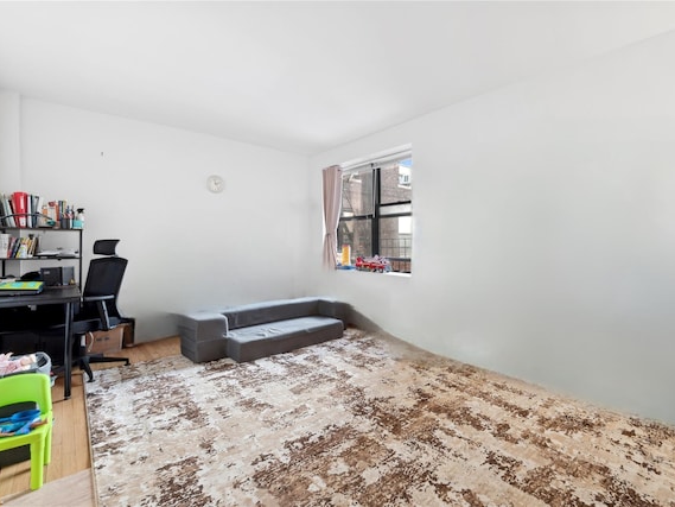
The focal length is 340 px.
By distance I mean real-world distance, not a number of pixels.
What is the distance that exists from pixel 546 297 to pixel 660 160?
1.23m

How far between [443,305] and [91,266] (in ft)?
10.9

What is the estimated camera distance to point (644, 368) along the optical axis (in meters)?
2.30

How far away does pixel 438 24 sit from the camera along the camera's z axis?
2.18 metres

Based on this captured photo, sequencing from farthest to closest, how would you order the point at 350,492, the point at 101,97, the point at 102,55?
the point at 101,97
the point at 102,55
the point at 350,492

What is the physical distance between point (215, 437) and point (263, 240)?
10.9 feet

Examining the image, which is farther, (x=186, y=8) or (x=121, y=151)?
(x=121, y=151)

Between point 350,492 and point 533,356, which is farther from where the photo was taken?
point 533,356

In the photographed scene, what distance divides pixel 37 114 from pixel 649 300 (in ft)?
18.3

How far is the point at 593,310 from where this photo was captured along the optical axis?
2.53 meters

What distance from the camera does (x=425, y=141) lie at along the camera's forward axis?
12.3ft

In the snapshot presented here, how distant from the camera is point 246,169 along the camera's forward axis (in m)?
4.89

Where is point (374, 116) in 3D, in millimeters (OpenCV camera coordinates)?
(418, -1534, 3781)

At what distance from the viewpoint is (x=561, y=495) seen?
1566 mm

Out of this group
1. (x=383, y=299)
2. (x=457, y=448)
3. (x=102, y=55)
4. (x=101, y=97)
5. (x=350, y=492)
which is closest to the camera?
(x=350, y=492)

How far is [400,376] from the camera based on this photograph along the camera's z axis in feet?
9.86

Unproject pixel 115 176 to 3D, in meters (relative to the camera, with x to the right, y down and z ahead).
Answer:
(-2.52, -0.88, 3.91)

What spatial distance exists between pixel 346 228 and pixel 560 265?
296cm

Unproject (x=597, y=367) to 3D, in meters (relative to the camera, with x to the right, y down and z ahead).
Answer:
(1.98, 0.87, 2.52)

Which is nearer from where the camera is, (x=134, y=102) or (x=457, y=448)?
(x=457, y=448)

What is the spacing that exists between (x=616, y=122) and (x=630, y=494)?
2.36 m

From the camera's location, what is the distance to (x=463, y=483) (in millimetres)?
1651

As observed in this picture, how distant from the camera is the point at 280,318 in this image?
4268 mm
